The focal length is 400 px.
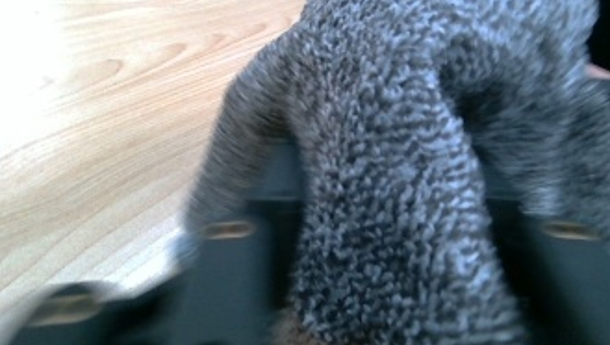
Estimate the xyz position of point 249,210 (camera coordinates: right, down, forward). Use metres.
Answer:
(-0.011, 0.008, 0.082)

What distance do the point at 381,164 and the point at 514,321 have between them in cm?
3.7

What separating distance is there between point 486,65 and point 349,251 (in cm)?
4.8

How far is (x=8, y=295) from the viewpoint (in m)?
0.164

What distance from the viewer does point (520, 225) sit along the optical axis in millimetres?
74

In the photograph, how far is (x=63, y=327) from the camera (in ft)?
0.198

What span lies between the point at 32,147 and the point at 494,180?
21.5cm

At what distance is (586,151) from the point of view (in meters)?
0.092

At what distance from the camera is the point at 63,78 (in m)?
0.242

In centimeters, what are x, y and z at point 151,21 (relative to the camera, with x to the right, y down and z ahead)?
(-11.4, -11.3, 30.4)

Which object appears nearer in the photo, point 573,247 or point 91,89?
point 573,247

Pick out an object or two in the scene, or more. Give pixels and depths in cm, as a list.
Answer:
- cloth [403,167]: 7.5 cm

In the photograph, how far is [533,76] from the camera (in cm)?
8.5

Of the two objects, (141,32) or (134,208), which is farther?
(141,32)

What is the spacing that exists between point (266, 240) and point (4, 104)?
0.212 metres

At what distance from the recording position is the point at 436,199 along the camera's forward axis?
7.3 centimetres

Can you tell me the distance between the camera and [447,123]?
0.074m

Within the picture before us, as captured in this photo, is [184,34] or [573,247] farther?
[184,34]
